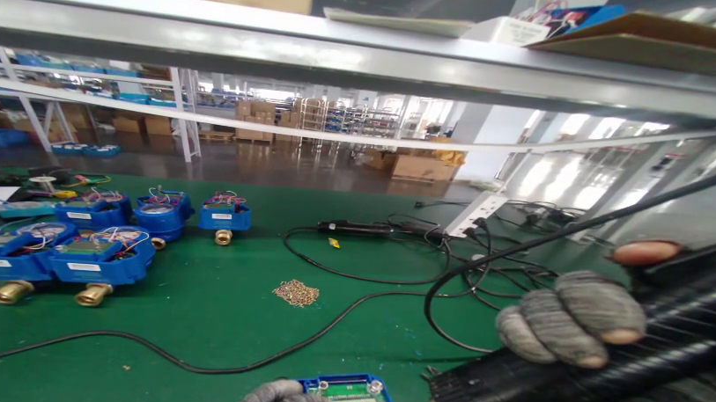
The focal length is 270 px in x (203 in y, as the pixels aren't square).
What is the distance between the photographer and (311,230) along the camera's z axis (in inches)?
28.93

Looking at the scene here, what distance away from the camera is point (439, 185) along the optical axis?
6448mm

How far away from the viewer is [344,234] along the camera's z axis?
2.577ft

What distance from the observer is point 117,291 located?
14.71 inches

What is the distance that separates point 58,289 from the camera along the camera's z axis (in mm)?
355

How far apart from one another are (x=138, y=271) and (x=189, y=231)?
32.3 cm

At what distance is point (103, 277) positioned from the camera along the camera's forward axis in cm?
32.7

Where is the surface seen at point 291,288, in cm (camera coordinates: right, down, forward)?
(-12.2, 21.2, 46.1)

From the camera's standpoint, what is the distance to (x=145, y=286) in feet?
1.316

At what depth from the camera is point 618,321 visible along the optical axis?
112mm

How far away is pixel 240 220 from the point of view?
1.977ft

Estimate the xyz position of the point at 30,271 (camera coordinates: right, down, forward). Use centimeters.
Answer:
(-49.5, 13.2, 31.2)

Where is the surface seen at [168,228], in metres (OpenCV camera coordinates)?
(-0.412, 0.073, 0.527)
